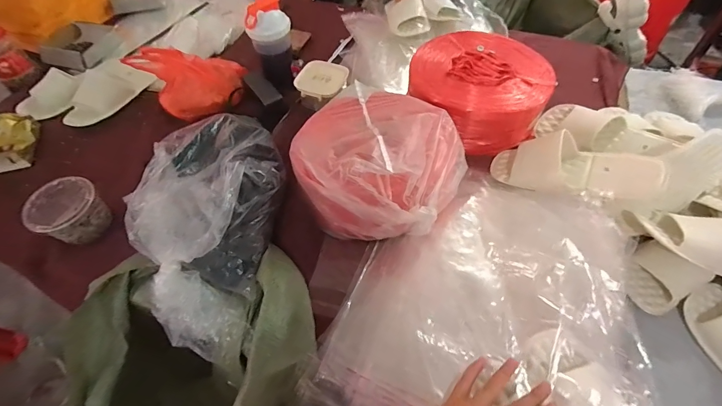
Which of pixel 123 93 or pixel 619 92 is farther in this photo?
pixel 123 93

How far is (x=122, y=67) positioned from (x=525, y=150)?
0.987 m

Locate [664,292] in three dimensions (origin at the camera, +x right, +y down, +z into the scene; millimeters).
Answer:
(476, 140, 550)

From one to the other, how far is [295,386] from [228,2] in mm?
1165

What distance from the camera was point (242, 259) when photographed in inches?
22.56

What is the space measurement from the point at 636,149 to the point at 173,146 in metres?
0.854

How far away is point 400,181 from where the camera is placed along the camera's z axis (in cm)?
53.5

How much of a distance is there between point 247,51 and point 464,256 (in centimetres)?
72.3

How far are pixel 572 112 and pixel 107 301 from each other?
918 millimetres

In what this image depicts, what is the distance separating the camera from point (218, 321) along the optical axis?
0.524 metres

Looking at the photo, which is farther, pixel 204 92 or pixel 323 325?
pixel 204 92

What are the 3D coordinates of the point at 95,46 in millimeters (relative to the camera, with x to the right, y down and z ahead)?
(-701, -412, 924)

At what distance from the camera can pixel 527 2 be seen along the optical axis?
1222 millimetres

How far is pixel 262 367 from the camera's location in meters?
0.523

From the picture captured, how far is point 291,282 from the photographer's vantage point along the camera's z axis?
55.5cm

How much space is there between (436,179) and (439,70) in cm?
29.5

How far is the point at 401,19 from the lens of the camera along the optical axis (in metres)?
0.906

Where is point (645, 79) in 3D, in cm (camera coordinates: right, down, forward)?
(66.3, -28.8, 81.7)

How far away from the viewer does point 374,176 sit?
0.512m

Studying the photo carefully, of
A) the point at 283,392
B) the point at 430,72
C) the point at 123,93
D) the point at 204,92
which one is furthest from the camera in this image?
the point at 123,93

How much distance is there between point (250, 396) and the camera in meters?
0.510

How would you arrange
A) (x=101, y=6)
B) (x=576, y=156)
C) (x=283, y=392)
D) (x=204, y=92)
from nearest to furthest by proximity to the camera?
(x=283, y=392) → (x=576, y=156) → (x=204, y=92) → (x=101, y=6)

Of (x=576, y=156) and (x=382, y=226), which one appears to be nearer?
(x=382, y=226)
